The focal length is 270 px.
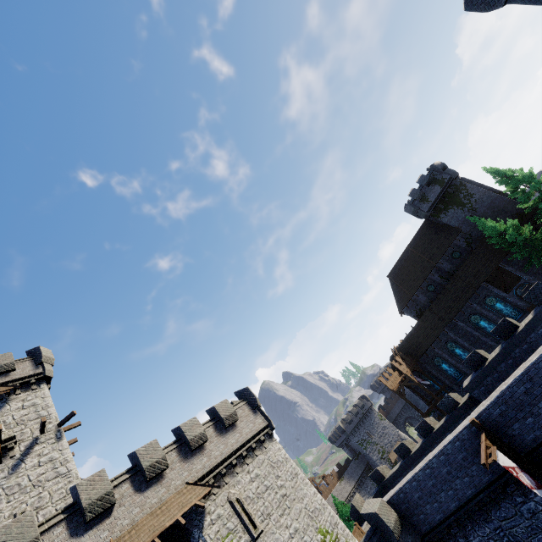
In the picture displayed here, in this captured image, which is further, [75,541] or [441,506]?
[441,506]

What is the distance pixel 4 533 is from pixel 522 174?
49.2 meters

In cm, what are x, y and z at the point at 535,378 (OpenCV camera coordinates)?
(1421, 575, 1455)

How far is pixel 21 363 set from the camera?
2341 centimetres

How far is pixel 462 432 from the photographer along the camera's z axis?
655 inches

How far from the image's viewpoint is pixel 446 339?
126 ft

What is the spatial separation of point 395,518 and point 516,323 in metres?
15.5

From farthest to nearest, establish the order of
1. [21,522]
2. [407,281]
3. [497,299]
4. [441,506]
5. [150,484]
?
[407,281]
[497,299]
[441,506]
[150,484]
[21,522]

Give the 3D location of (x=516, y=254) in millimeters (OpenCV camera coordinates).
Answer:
(27847, -1876, 30781)

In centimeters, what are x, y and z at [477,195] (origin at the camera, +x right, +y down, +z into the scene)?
(2887, -1061, 3794)

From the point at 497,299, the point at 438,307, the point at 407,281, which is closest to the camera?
the point at 497,299

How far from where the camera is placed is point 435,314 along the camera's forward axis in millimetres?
39781

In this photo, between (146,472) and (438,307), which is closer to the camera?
(146,472)

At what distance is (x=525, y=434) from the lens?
48.9 feet

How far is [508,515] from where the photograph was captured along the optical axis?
52.2ft

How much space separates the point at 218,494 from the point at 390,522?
1146 centimetres

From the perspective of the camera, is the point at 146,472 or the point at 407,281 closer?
the point at 146,472

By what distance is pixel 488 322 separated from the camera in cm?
3559

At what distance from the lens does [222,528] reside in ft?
50.5

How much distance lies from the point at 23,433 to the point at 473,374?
1302 inches

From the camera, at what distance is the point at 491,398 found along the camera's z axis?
1598 centimetres

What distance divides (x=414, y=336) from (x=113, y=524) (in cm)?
4141

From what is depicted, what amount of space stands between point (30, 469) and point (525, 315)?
166 feet
